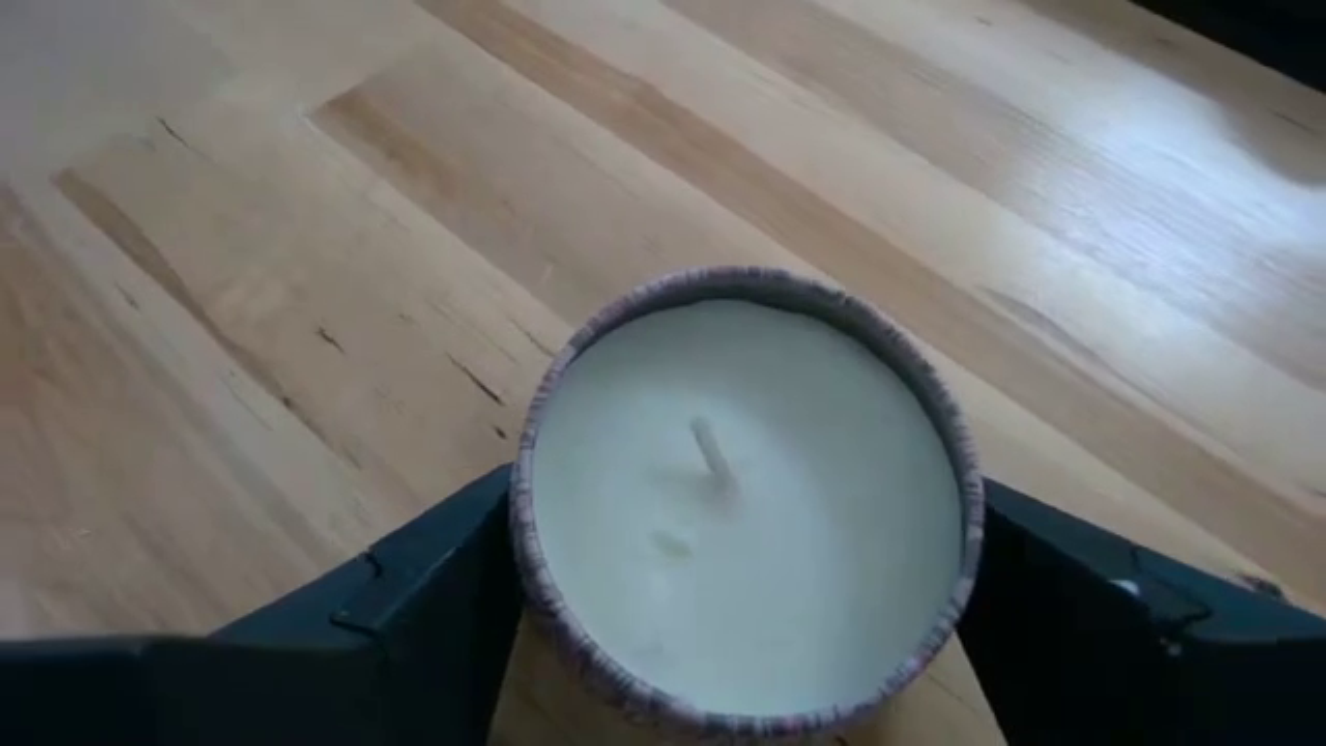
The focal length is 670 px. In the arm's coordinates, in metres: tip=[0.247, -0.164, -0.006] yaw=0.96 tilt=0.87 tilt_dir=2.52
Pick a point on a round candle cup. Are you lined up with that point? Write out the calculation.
Round candle cup: at (748, 500)
Spot straight below the gripper: (741, 488)
Error right in the image ≈ -0.002 m
Error up in the image ≈ -0.009 m
Image right, in the arm's axes = (cos(yaw), sin(yaw)) = (cos(0.96), sin(0.96)) = (0.574, 0.819)
Image up, in the arm's axes = (-sin(yaw), cos(yaw)) = (-0.819, 0.574)
Move = error right · image right + error up · image up = -0.002 · (0.574, 0.819) + (-0.009) · (-0.819, 0.574) = (0.006, -0.007) m
Goal = tip + move = (0.247, -0.164) + (0.006, -0.007) = (0.253, -0.171) m
Length of the move = √(0.006² + (-0.007)²) = 0.009 m
Lined up (within 0.02 m)? 0.009 < 0.02, so yes
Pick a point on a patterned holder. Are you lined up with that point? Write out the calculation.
Patterned holder: at (767, 287)
Spot straight below the gripper: (741, 488)
Error right in the image ≈ 0.001 m
Error up in the image ≈ 0.020 m
Image right, in the arm's axes = (cos(yaw), sin(yaw)) = (cos(0.96), sin(0.96)) = (0.574, 0.819)
Image up, in the arm's axes = (-sin(yaw), cos(yaw)) = (-0.819, 0.574)
Move = error right · image right + error up · image up = 0.001 · (0.574, 0.819) + 0.020 · (-0.819, 0.574) = (-0.016, 0.012) m
Goal = tip + move = (0.247, -0.164) + (-0.016, 0.012) = (0.231, -0.152) m
Length of the move = √((-0.016)² + 0.012²) = 0.02000 m
Lined up (within 0.02 m)? 0.02000 ≥ 0.02, so no
